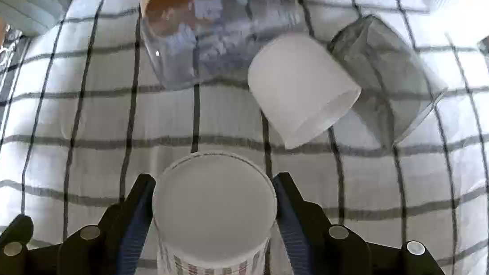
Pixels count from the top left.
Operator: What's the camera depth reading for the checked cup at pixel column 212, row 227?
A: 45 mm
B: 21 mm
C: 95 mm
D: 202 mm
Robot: C
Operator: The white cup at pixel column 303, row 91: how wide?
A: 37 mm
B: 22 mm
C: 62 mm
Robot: C
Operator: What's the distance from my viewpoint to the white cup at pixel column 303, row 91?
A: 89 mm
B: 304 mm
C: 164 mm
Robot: C
